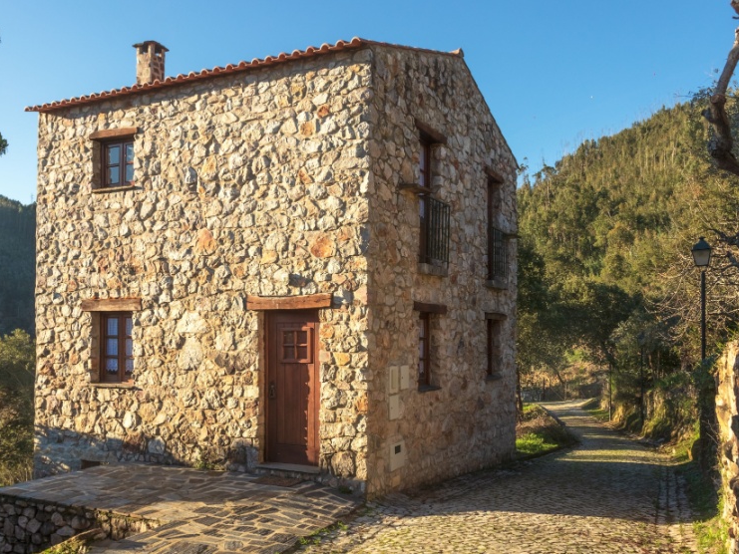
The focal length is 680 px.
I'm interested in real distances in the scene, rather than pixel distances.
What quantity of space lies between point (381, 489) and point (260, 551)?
8.30ft

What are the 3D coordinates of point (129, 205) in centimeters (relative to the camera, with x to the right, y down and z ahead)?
(-350, -104, 983)

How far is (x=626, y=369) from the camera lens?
2321 centimetres

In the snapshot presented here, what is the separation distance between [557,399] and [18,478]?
27.0 m

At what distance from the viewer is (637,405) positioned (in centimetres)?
2193

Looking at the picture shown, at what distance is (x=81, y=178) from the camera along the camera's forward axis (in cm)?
1025

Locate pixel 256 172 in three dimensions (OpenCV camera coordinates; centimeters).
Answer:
(-147, -136, 884)

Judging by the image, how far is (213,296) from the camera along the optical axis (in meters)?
9.03

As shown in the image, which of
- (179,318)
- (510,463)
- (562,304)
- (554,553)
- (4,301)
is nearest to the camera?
(554,553)

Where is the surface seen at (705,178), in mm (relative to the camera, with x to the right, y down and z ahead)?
(10312, -3018, 21211)

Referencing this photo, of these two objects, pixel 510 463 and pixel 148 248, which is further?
pixel 510 463

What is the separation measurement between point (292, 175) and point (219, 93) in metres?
1.71

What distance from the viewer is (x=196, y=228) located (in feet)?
30.2

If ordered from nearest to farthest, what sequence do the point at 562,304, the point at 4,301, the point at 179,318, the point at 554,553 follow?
1. the point at 554,553
2. the point at 179,318
3. the point at 562,304
4. the point at 4,301

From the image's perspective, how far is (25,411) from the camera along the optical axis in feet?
77.9

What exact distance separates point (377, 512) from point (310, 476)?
110 centimetres

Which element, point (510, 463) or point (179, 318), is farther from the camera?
point (510, 463)

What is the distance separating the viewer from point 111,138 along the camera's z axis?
10181 millimetres

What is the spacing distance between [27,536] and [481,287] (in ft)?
24.2

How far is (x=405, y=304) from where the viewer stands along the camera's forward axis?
8790mm

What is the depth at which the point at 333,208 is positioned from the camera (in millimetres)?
8264

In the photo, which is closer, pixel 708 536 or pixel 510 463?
pixel 708 536

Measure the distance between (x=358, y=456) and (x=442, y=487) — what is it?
1907mm
